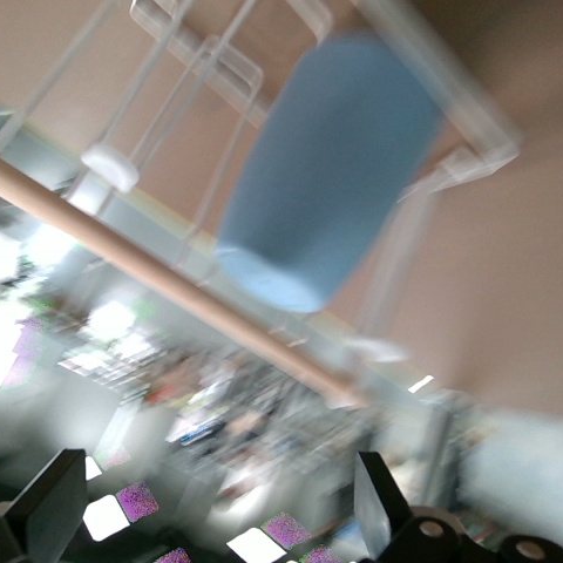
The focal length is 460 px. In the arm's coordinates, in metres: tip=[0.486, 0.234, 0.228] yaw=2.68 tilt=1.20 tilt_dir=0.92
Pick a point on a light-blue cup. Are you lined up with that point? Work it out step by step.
Light-blue cup: pixel (331, 176)
Where the gripper would land, going straight down: (416, 22)
Offset right in the image ≈ -0.007 m
Offset up in the image ≈ -0.004 m
Image right, in the arm's axes = (cos(yaw), sin(yaw)) = (cos(2.68), sin(2.68)) = (-0.895, 0.445)
Image up, in the arm's axes = (-sin(yaw), cos(yaw)) = (-0.445, -0.895)
Move = offset right × image right + offset up × image up = -0.007 × (-0.895, 0.445) + (-0.004) × (-0.445, -0.895) = (0.008, 0.000) m
Target = tip + move = (0.486, 0.234) + (0.008, 0.000) = (0.494, 0.234) m
Length of the move = √(0.008² + 0.000²) = 0.008 m
Lined up (within 0.02 m)? 0.008 < 0.02, so yes
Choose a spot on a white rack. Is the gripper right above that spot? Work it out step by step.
White rack: pixel (191, 70)
Where the gripper would land, going straight down: (416, 22)
Offset right in the image ≈ -0.139 m
Offset up in the image ≈ -0.087 m
Image right, in the arm's axes = (cos(yaw), sin(yaw)) = (cos(2.68), sin(2.68)) = (-0.895, 0.445)
Image up, in the arm's axes = (-sin(yaw), cos(yaw)) = (-0.445, -0.895)
Move = offset right × image right + offset up × image up = -0.139 × (-0.895, 0.445) + (-0.087) × (-0.445, -0.895) = (0.163, 0.016) m
Target = tip + move = (0.486, 0.234) + (0.163, 0.016) = (0.649, 0.250) m
Length of the move = √(0.163² + 0.016²) = 0.164 m
Lined up (within 0.02 m)? 0.164 ≥ 0.02, so no
